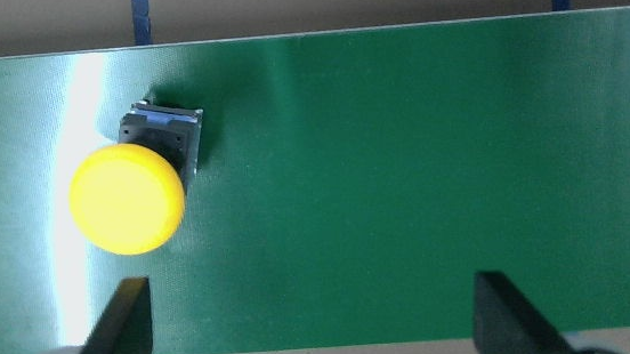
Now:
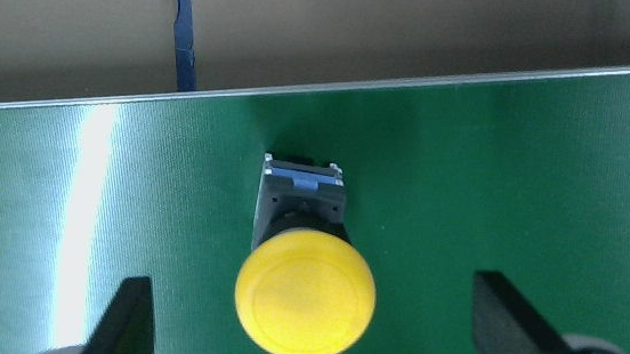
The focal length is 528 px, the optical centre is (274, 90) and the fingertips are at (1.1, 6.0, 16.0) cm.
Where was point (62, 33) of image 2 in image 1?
[30, 4]
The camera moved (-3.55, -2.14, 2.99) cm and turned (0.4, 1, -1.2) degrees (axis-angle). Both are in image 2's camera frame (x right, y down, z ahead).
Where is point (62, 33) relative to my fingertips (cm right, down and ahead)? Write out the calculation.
Match in image 1: (30, 4)
Lens distortion: small
Without the rotation = (30, 4) rotated by (-0.4, -1, 1.2) degrees = (21, 2)
Parallax in x = 21 - 62 = -41 px
Pixels from centre = 21 - 274 = -253 px
Depth = (focal length × move right - pixels from centre × move ahead) / parallax = (528 × (-3.55) - (-253) × 2.99) / (-41) = (-1874.4 - (-756.47)) / (-41) = -1117.93 / (-41) = 27.3 cm
Right of the camera = (x - centre x) × depth / focal length = (62 - 274) × 27.3 / 528 = -11.0 cm
Down from the camera = (y - centre y) × depth / focal length = (33 - 90) × 27.3 / 528 = -2.9 cm
Offset = (right, down, depth) - fingertips = (-11.0, -2.9, 27.3) - (1.1, 6.0, 16.0) = (-12.1, -8.9, 11.3) cm
Is that point where the fingertips would close? no
